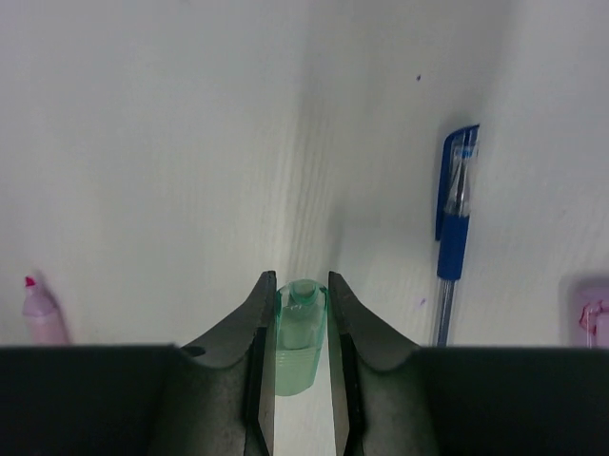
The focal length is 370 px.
[INFO] the surface at (459, 414) distance from lens: 0.030 m.
[INFO] the surface at (445, 161) camera range: 0.151 m.
[INFO] estimated depth of the surface at (69, 175): 0.213 m.
